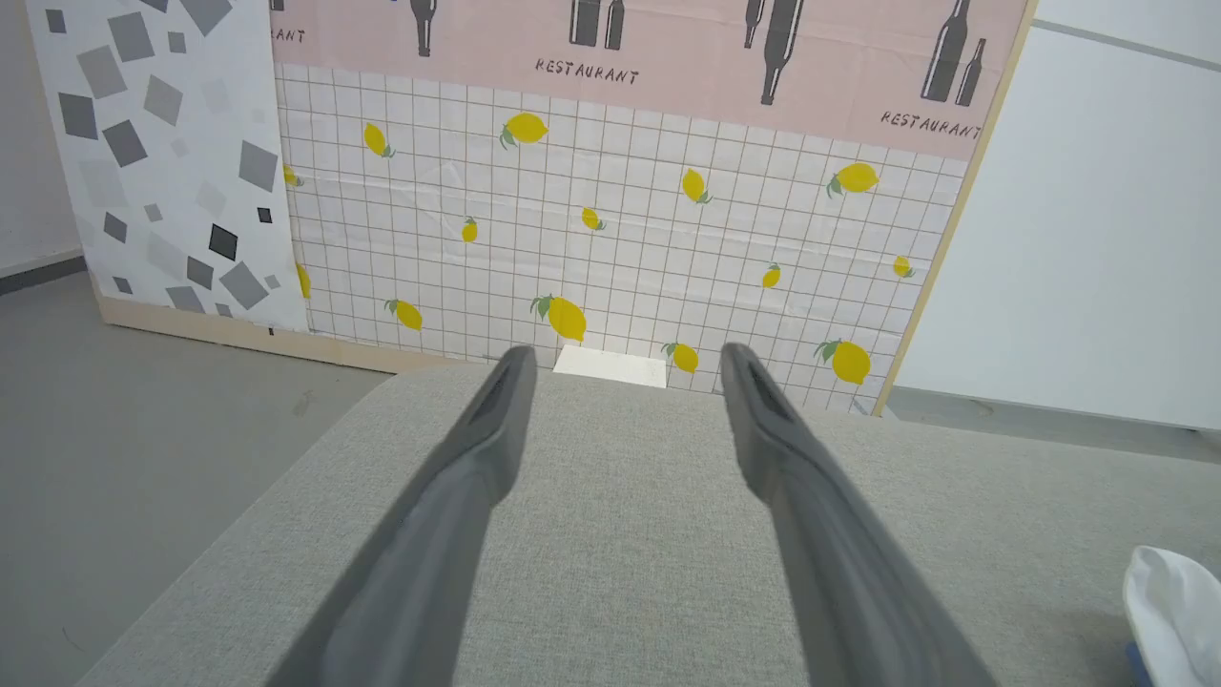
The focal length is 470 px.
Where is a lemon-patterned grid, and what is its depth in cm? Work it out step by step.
Location: (659, 260)
Edges: (289, 198), (922, 284)
Apparent size = √((922 − 289)² + (284 − 198)²) = 639 px
Actual size ≈ 126.6 cm
Depth = focal length × actual size ÷ apparent size = 470 × 126.6 ÷ 639 = 93.1 cm
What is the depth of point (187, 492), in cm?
75.7
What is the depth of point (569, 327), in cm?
100.1
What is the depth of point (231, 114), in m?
0.88
